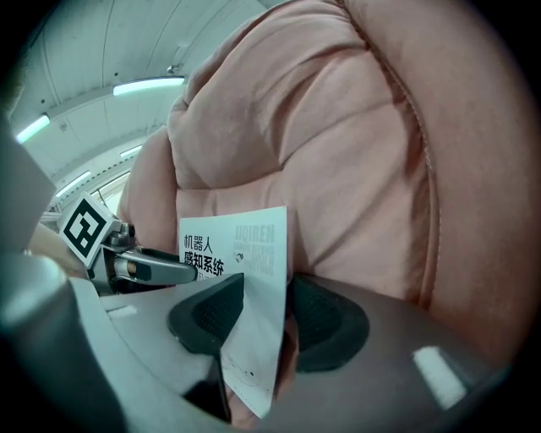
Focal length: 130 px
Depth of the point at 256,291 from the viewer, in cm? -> 10.2 centimeters
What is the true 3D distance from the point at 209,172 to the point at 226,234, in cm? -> 8.9 centimeters
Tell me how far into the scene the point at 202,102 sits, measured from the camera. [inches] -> 4.3 inches
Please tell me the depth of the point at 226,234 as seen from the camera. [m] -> 0.121 meters
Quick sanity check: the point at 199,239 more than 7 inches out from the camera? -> no
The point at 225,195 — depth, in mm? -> 159 millimeters
